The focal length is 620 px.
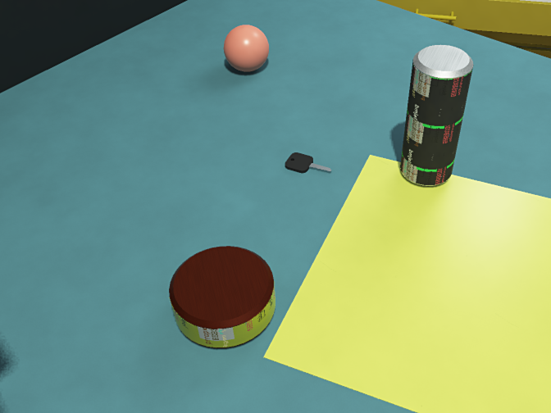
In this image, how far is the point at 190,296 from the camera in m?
0.493

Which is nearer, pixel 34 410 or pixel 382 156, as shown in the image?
pixel 34 410

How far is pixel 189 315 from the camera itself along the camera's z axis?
0.480 metres

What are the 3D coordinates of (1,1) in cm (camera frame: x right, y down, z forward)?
(-31.7, -23.8, 73.0)

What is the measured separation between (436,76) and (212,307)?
272 mm

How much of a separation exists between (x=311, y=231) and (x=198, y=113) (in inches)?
9.17

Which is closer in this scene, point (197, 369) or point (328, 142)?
point (197, 369)

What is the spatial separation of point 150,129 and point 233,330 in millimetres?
318

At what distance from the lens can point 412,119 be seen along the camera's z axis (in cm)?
57.7

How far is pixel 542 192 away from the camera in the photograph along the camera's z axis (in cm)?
60.8

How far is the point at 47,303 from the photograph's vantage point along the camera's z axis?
0.540 m

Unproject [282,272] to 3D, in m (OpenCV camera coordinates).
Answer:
(0.006, 0.059, 0.551)

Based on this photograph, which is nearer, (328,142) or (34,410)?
(34,410)

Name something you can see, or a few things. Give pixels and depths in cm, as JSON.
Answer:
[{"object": "ball", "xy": [246, 47], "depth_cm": 75.0}, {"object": "key", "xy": [303, 163], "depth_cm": 65.1}, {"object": "can", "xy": [223, 297], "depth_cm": 49.1}]

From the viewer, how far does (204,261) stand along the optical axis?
0.518 meters

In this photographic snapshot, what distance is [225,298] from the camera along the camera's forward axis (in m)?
0.489

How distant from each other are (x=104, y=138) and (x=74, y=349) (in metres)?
0.277

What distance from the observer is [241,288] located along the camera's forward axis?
1.626 ft
